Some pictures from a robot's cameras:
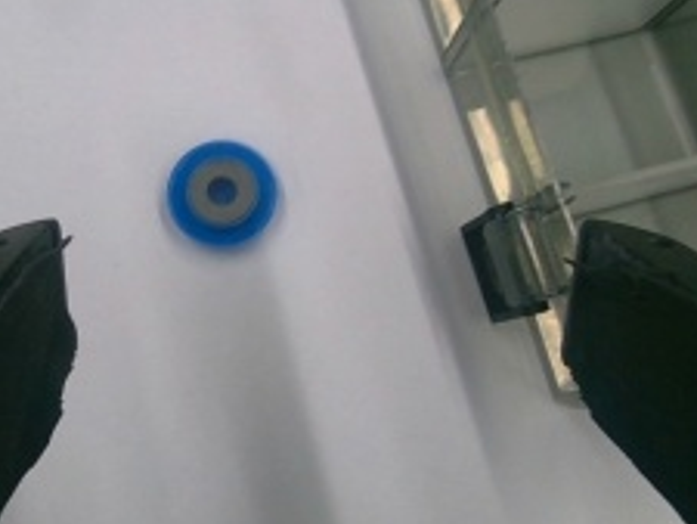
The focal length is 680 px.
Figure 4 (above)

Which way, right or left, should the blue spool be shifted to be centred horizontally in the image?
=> right
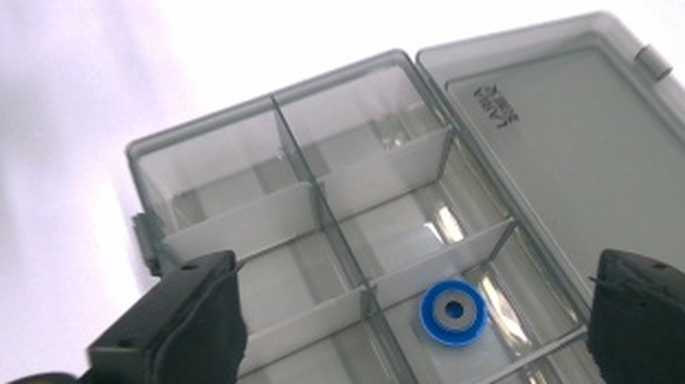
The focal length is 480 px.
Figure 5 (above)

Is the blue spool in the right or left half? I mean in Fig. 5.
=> right
